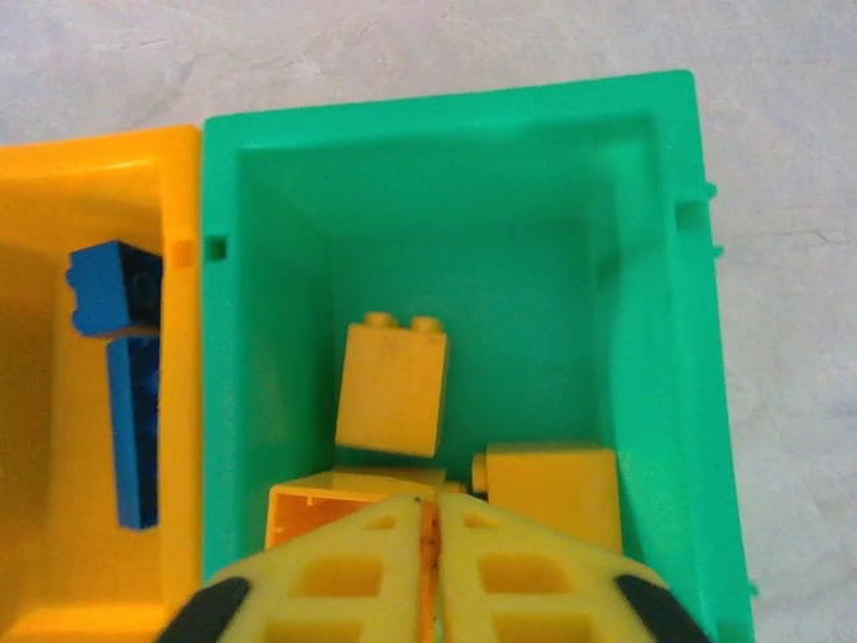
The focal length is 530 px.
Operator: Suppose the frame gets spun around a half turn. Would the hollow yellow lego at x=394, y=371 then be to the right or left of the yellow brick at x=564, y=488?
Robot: right
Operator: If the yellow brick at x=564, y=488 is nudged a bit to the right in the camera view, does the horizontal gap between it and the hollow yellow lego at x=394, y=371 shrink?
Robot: no
